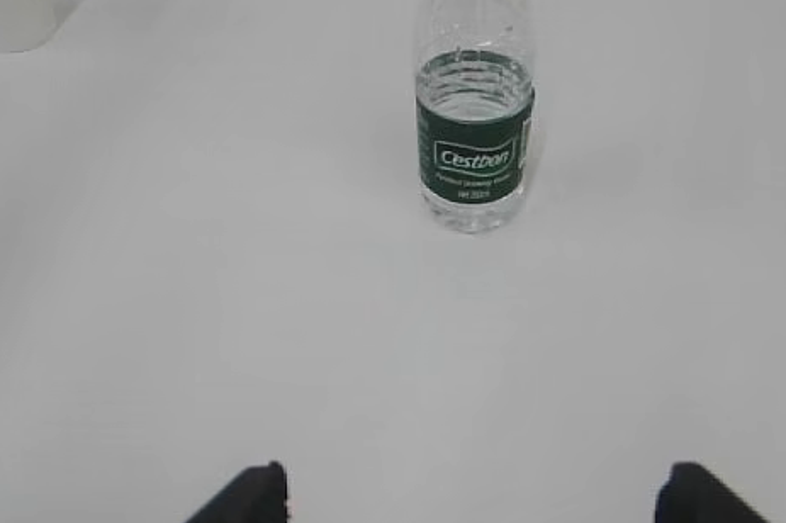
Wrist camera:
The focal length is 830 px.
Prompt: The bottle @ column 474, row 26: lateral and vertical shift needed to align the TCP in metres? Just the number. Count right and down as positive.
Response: (0.009, -0.037)

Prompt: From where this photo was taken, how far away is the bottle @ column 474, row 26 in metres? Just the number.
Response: 0.382

